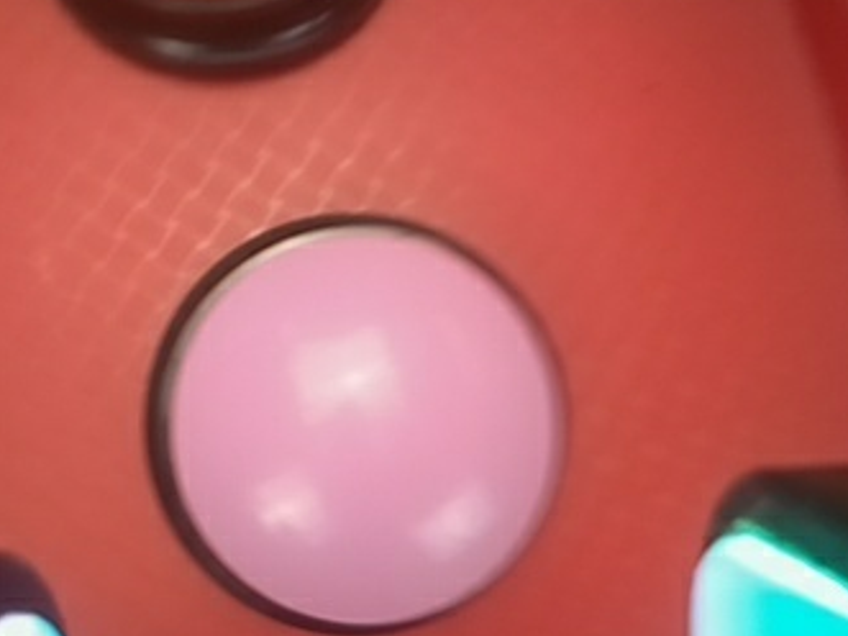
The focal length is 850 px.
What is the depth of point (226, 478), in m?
0.148
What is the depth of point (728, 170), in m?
0.201
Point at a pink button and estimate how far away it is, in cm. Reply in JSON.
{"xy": [359, 424], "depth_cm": 15.1}
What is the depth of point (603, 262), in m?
0.195
